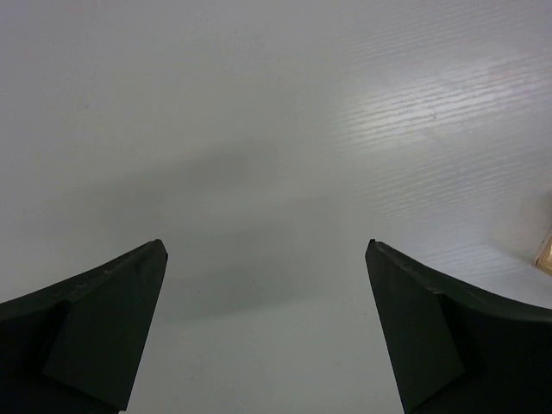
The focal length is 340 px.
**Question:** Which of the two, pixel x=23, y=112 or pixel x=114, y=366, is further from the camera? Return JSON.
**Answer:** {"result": "pixel x=23, y=112"}

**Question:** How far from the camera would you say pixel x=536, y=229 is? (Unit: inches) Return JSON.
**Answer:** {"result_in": 10}

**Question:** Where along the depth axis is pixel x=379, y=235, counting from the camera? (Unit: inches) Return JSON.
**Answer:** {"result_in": 11}

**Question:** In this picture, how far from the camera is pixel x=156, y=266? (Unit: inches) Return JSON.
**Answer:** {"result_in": 6}

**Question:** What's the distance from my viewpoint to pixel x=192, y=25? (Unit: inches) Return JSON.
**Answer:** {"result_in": 10}

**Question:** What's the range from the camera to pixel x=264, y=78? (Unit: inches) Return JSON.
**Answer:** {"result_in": 10}

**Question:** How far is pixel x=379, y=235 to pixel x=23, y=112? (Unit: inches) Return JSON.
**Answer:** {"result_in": 12}

